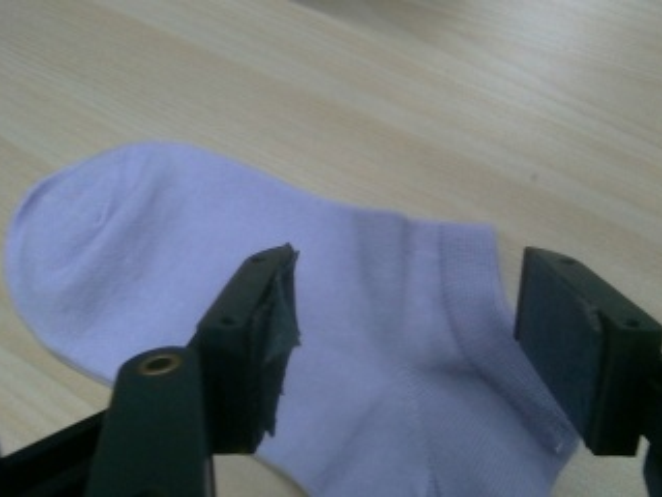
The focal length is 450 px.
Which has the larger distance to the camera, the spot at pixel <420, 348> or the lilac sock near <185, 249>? The lilac sock near <185, 249> is more distant.
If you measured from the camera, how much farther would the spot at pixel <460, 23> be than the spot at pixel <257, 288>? The spot at pixel <460, 23> is farther by 12 centimeters.
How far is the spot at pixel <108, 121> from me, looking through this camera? 20 centimeters or so.
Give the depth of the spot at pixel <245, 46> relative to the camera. It's roughly 21 centimeters from the lens.
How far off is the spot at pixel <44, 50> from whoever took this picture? The spot at pixel <44, 50> sits about 22 centimeters away.
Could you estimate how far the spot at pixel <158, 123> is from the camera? It's roughly 19 centimeters from the lens.
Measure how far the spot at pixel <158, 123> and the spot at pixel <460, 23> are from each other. That's roughly 14 centimeters.
